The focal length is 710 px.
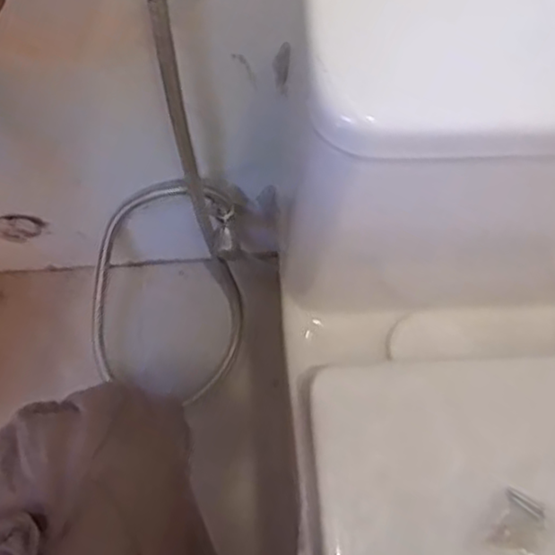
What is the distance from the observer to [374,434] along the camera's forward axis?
0.495 m

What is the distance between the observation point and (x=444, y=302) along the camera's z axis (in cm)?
57.2

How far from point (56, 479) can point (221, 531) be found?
14.63 inches

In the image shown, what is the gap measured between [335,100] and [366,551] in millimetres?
296

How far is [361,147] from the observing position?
0.336 m

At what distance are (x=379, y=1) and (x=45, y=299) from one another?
721 millimetres

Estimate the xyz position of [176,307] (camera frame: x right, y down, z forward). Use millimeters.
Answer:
(-134, 34, 951)

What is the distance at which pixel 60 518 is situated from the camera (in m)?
0.563

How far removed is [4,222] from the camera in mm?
782

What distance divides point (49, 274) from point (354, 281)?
0.548 meters

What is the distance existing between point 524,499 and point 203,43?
38.0cm

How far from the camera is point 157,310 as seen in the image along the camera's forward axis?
0.956 m

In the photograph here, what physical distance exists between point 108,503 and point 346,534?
0.663 ft

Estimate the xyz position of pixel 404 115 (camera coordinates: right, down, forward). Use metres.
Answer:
(0.059, -0.076, 0.321)

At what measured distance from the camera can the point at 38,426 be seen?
2.068 ft

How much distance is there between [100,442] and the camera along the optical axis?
0.613 m

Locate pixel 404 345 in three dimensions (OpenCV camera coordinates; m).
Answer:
(0.094, 0.047, 0.548)

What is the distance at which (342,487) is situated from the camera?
0.486m
